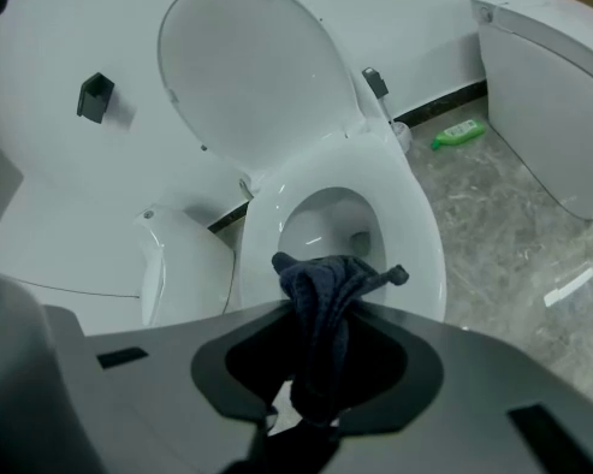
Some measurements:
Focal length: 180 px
Along the camera's viewing axis, the surface at (208,158) is 82 centimeters out.
From the surface at (450,274) to the dark blue cloth located at (321,298) it is 58 centimeters.
Comparing the dark blue cloth located at (321,298) and the surface at (450,274), the more distant object is the surface at (450,274).
The nearer to the camera, of the surface at (207,273) and the surface at (243,66), is the surface at (243,66).
Of the surface at (224,286) and the surface at (298,70), the more distant from the viewpoint is the surface at (224,286).
The surface at (208,158) lies at a distance from the surface at (277,143) of about 62 centimeters.
The distance separating the surface at (243,66) and the surface at (207,273) is roughly 99 centimeters.
